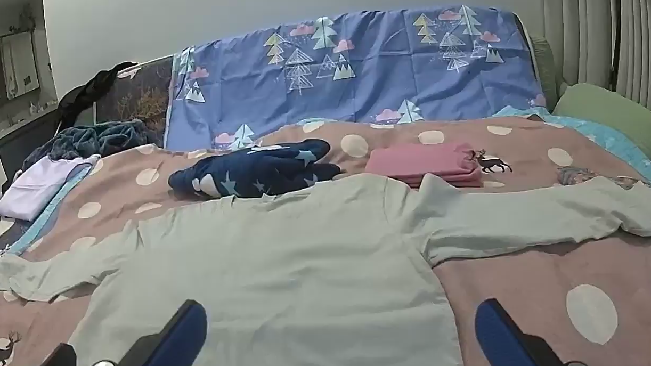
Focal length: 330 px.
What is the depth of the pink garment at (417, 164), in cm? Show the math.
True span ~ 20.0 cm
Edge pixels: (366, 165), (479, 164)
Apparent span = sqrt((479 - 366)**2 + (165 - 164)**2) = 113 px
Distance from the camera = focal length * true span / apparent span = 330 * 20.0 / 113 = 58.4 cm
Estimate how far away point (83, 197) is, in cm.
69.2
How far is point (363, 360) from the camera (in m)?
0.27
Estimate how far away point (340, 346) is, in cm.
28.3
